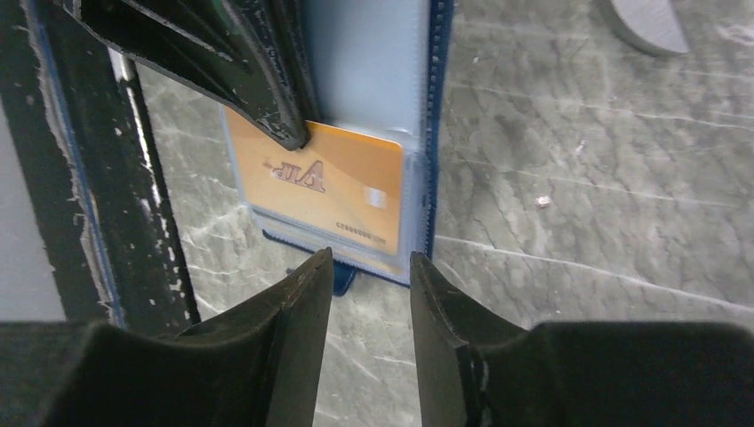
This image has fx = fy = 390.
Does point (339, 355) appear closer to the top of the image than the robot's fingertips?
No
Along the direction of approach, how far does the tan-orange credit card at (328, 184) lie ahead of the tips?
About 3.2 centimeters
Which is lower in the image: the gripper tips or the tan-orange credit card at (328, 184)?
The gripper tips
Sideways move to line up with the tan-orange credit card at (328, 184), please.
1.8 centimeters to the left
